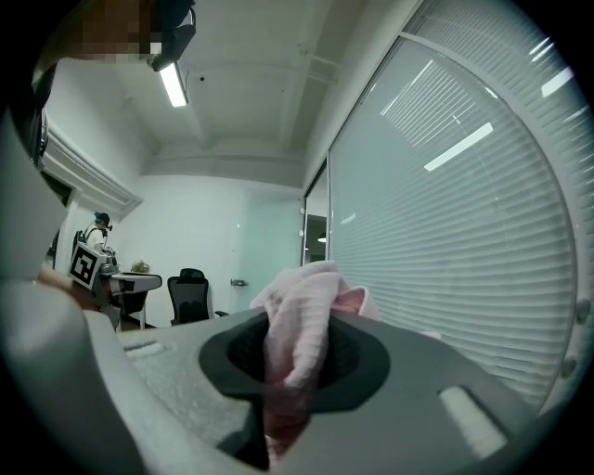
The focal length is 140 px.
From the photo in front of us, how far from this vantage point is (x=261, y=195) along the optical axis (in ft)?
6.844

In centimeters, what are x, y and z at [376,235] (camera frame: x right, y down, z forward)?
(36.9, -0.9, 60.1)

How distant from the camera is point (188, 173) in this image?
1.978 meters

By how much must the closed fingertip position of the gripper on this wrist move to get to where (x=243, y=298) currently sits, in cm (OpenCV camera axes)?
(-72.1, 78.1, 164.7)

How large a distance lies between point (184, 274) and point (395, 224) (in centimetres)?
198.0

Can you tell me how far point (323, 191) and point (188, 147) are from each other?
9.284ft

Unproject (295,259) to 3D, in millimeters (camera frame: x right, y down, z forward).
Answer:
(-21, 318, 1987)

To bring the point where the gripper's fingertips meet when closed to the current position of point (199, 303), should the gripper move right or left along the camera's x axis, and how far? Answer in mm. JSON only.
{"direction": "left", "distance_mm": 1218}

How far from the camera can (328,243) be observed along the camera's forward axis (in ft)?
3.542

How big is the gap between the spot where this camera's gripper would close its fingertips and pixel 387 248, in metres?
0.573

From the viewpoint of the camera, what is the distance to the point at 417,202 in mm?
401

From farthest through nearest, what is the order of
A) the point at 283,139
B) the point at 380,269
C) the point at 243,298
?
1. the point at 283,139
2. the point at 243,298
3. the point at 380,269

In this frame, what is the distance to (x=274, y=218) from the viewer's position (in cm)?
204.7

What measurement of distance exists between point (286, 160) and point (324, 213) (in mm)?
1244

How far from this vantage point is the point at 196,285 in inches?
58.64

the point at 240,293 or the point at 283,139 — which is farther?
the point at 283,139

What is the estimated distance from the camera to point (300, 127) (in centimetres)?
215.7

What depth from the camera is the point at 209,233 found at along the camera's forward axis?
1834 mm

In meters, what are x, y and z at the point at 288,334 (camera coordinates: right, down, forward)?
(-0.006, 0.061, 0.077)

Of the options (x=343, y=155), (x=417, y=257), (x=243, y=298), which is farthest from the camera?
(x=243, y=298)

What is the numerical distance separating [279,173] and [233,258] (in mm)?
1599

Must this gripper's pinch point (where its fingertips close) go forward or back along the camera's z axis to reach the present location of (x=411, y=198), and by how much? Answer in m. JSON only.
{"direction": "forward", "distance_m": 0.318}

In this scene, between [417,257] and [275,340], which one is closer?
[275,340]

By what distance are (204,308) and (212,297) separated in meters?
0.199

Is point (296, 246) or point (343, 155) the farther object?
point (296, 246)

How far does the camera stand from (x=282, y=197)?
2144 mm

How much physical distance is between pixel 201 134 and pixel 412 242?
10.264 feet
